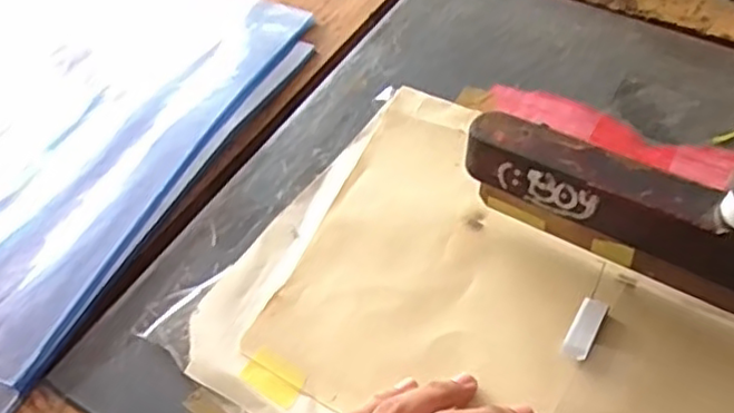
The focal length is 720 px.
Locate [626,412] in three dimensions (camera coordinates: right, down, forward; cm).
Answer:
(11.6, 9.2, 32.1)

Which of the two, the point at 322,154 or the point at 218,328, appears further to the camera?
the point at 322,154

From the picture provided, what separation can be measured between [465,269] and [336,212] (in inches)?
3.10

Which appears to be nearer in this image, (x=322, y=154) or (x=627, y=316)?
(x=627, y=316)

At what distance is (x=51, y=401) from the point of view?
347mm

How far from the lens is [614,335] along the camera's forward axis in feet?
1.11

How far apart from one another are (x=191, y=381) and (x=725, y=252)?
249 mm

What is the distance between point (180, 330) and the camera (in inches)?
14.14

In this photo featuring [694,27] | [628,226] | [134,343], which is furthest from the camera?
[694,27]

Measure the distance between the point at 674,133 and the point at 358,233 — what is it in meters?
0.20

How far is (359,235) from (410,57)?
153 millimetres

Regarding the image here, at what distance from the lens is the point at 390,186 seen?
0.41 metres

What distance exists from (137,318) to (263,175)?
0.356 ft

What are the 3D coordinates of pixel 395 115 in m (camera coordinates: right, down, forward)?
(0.018, -0.056, 0.448)

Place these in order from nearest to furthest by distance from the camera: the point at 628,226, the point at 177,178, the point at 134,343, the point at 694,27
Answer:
the point at 628,226 < the point at 134,343 < the point at 177,178 < the point at 694,27

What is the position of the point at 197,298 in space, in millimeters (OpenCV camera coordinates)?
(-86, 47, 370)

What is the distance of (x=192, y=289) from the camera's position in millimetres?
375

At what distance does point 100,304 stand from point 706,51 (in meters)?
0.41

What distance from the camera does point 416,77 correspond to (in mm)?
471

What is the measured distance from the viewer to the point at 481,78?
0.47 metres

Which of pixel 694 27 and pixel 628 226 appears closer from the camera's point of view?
pixel 628 226

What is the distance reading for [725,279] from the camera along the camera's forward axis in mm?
320

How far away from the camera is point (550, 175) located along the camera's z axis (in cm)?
33.4
